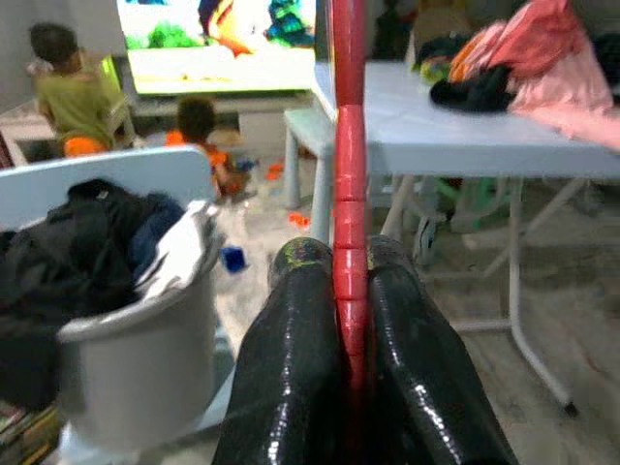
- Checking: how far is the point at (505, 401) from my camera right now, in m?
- Its depth is about 1.015 meters.
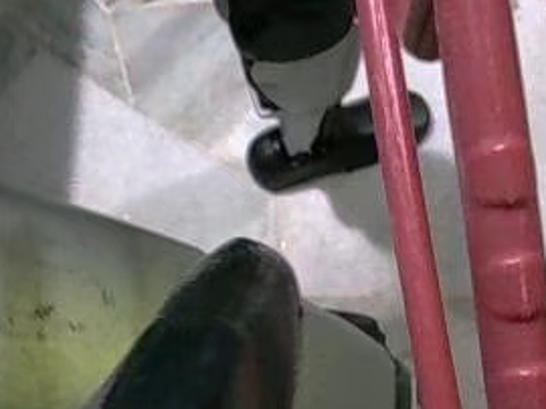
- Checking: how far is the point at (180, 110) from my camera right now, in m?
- Its depth is about 0.868 meters.
